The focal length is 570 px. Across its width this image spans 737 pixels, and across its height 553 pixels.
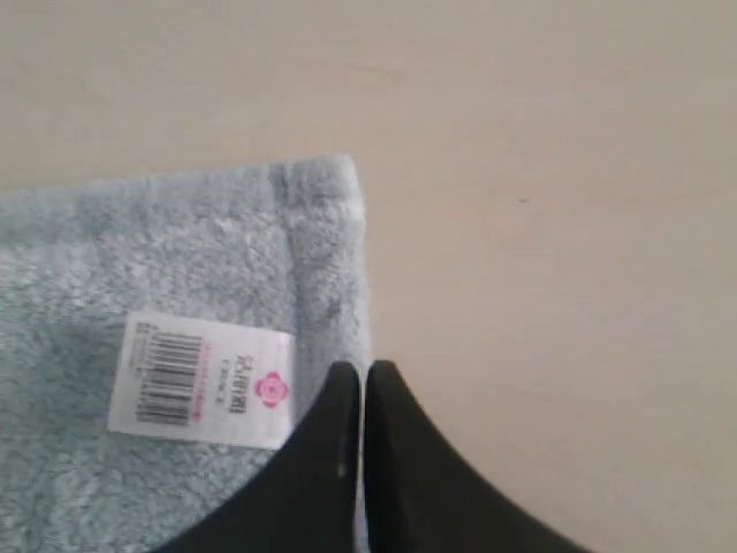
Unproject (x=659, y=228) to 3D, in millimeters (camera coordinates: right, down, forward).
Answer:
(87, -7, 170)

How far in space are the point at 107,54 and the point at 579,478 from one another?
0.196 m

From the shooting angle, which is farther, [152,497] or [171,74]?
[171,74]

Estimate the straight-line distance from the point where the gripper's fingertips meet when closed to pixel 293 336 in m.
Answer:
0.048

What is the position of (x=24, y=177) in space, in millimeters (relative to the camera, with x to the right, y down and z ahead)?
(-108, -24, 181)

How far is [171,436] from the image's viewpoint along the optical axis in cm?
15.6

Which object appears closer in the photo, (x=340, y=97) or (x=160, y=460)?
(x=160, y=460)

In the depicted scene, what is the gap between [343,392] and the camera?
0.333 ft

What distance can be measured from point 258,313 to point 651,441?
0.112 metres

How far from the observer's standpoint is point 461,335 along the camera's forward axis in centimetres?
16.1

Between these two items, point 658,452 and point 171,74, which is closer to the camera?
point 658,452

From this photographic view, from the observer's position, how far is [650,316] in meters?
0.162

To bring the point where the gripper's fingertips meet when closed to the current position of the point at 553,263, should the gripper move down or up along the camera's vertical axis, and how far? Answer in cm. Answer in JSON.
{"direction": "up", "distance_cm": 2.9}

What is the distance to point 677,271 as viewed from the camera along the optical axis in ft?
0.544

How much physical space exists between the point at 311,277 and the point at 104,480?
78 mm

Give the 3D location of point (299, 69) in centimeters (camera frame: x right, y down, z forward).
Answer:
(-2.2, -6.1, 18.9)

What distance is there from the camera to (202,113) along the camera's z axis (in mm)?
185

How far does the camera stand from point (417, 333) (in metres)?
0.162

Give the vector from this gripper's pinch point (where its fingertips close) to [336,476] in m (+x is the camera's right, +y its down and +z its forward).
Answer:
(-0.003, -0.002, -0.044)

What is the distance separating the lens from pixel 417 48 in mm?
192

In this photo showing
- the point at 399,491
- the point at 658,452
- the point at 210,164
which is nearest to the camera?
the point at 399,491

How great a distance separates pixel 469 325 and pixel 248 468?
7.2cm

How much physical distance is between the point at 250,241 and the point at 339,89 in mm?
58

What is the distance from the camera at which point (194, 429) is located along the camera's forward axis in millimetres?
156

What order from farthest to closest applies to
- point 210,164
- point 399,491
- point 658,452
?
point 210,164 > point 658,452 > point 399,491

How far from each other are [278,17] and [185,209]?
75mm

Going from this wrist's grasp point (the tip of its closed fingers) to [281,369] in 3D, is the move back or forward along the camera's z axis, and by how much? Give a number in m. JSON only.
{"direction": "forward", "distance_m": 0.040}
